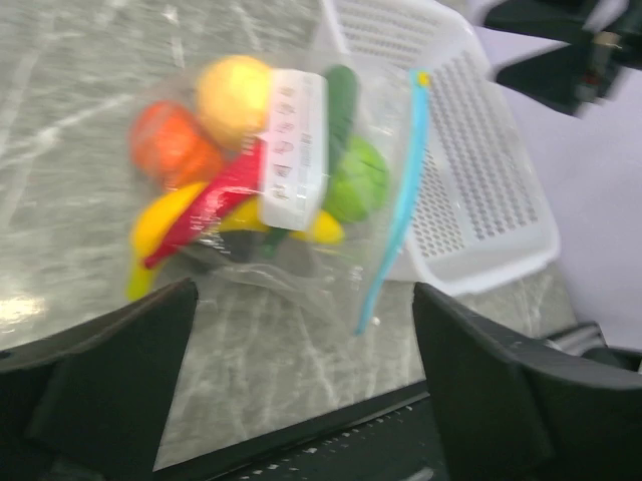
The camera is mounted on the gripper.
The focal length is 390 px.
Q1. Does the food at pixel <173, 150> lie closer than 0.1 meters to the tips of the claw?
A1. no

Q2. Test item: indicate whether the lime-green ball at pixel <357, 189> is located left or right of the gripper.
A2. right

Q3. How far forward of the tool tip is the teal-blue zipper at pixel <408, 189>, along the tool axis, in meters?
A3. 0.132 meters

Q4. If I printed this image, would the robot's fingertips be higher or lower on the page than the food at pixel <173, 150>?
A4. lower

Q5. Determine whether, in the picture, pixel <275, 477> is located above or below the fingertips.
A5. below

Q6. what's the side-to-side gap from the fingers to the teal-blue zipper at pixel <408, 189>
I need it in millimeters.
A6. 69 millimeters to the right

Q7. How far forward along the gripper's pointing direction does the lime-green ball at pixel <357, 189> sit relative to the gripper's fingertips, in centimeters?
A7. 12.6 centimeters

